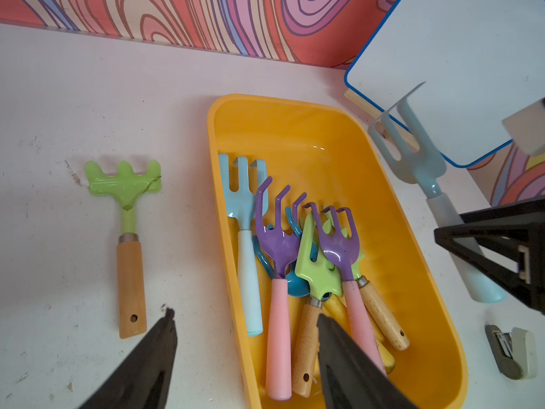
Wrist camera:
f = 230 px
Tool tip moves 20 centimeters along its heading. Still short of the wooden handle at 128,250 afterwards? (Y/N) N
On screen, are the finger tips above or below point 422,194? below
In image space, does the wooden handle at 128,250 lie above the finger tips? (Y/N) Y
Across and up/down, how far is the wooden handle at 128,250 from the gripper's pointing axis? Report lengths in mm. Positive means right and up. [-113, -53]
